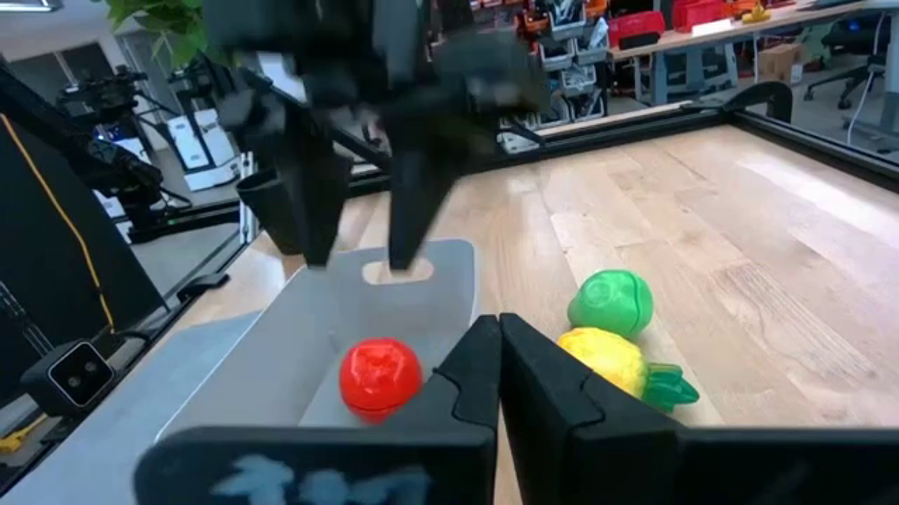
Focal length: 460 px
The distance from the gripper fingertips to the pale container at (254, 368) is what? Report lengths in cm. 23.5 centimeters
